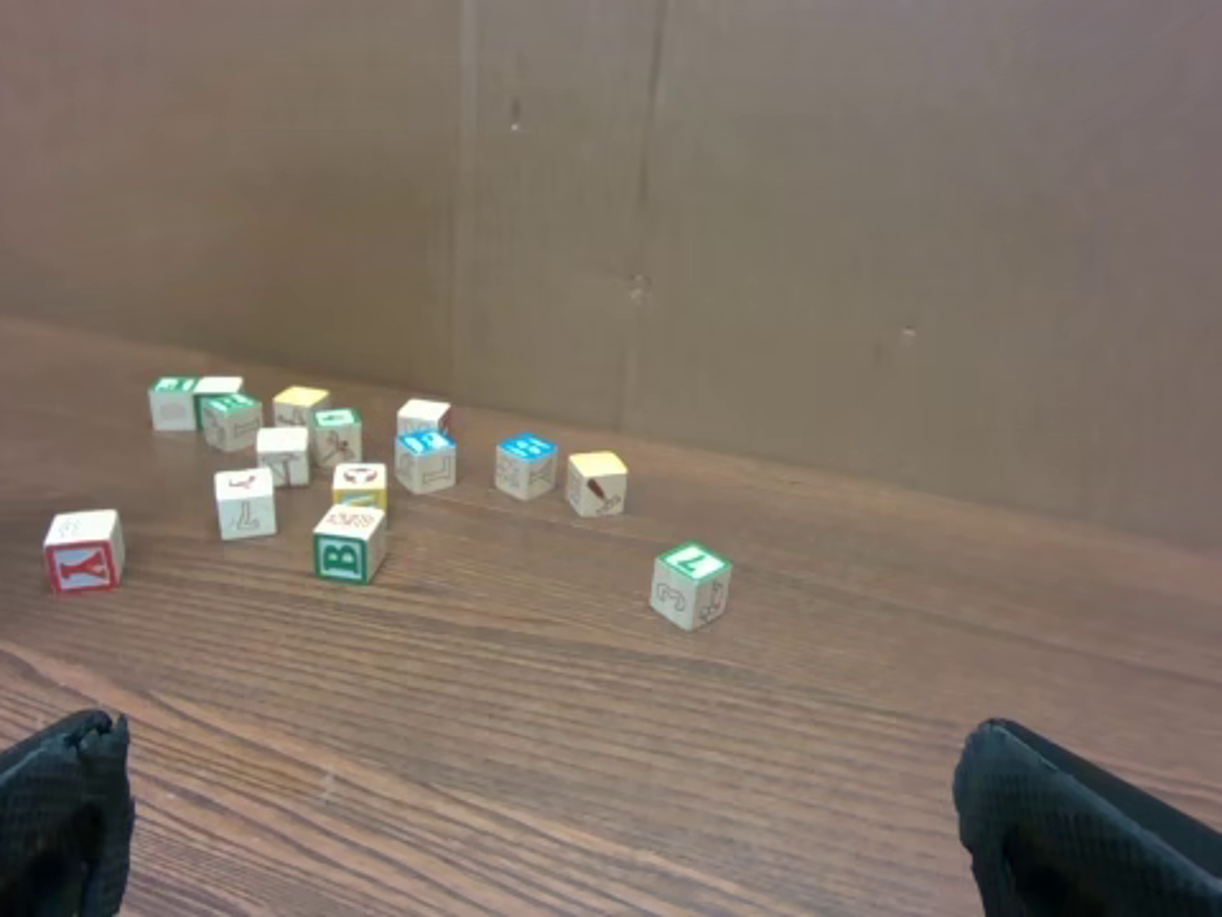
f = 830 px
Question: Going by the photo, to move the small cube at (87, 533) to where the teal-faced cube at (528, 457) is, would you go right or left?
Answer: right

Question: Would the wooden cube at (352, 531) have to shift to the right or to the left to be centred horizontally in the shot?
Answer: right

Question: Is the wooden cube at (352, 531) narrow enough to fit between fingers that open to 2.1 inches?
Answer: yes

